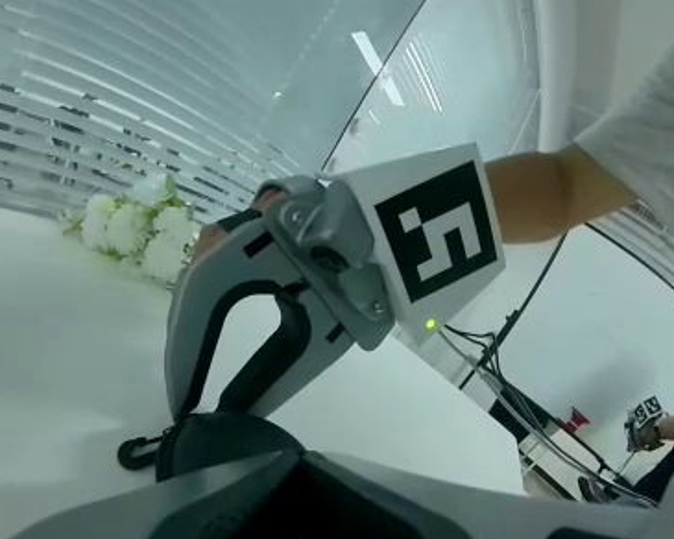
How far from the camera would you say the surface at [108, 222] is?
about 227 mm
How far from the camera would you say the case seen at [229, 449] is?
about 104 mm
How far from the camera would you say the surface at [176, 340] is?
about 115 mm
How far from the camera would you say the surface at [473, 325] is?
about 2322 mm
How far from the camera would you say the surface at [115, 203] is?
about 240 mm
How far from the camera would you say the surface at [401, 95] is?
about 647 mm
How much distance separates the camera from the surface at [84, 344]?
about 144 mm
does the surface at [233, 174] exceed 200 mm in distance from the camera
yes
